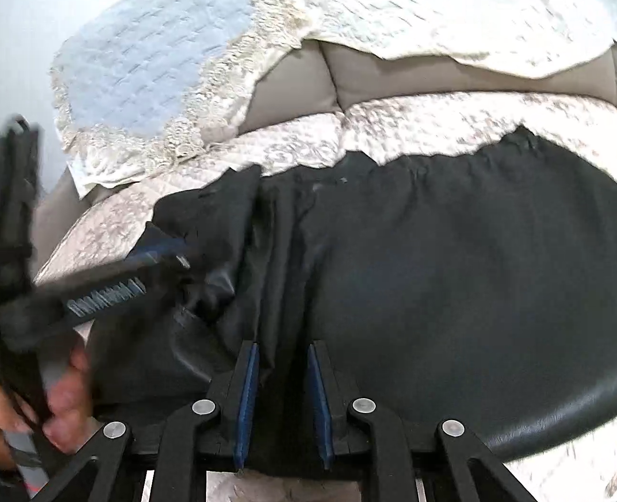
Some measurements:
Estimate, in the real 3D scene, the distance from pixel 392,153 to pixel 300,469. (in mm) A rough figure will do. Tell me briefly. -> The vector from pixel 392,153 to pixel 300,469 has a length of 334 mm.
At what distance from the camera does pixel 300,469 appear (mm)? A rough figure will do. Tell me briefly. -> From where the picture was taken, pixel 300,469 is about 117 mm away.
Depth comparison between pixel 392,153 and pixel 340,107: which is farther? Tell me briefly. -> Between pixel 392,153 and pixel 340,107, the one lying at greater depth is pixel 340,107.
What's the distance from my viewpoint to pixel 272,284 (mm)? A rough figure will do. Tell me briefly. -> Measured from the camera, pixel 272,284 is 172 mm away.
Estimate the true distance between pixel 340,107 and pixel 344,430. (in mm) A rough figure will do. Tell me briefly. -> The distance separating pixel 340,107 and pixel 344,430 is roughly 593 mm.
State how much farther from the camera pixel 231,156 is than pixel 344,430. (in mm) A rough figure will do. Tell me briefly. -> Relative to pixel 344,430, pixel 231,156 is further back by 409 mm.
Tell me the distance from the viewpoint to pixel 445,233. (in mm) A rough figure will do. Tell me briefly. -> The distance between the lens and pixel 445,233 is 182 mm.
